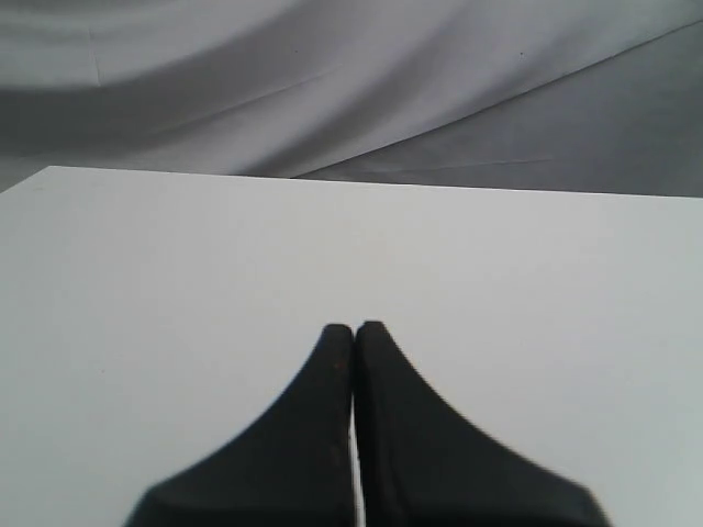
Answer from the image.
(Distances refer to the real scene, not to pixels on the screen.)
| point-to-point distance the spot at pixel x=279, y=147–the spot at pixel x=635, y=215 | 76.9 centimetres |
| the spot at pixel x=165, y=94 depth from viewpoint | 110.1 centimetres |
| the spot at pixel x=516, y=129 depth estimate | 116.3 centimetres |
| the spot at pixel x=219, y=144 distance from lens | 116.9 centimetres |
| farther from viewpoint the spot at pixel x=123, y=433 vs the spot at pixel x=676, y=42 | The spot at pixel x=676, y=42 |
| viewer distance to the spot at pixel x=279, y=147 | 117.9 centimetres |
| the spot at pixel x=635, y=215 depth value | 59.0 centimetres |
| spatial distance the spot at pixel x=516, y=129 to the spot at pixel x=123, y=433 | 102.3 centimetres |
